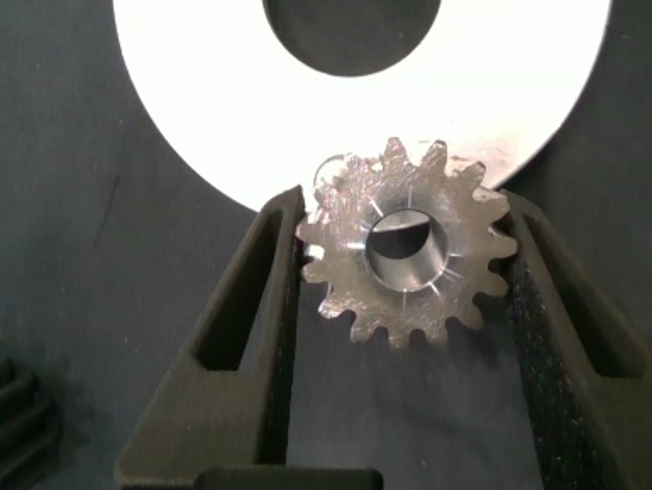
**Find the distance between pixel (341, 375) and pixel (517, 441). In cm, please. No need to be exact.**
6

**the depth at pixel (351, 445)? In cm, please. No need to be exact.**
18

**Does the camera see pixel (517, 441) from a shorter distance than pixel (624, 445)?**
No.

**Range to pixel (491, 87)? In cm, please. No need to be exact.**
15

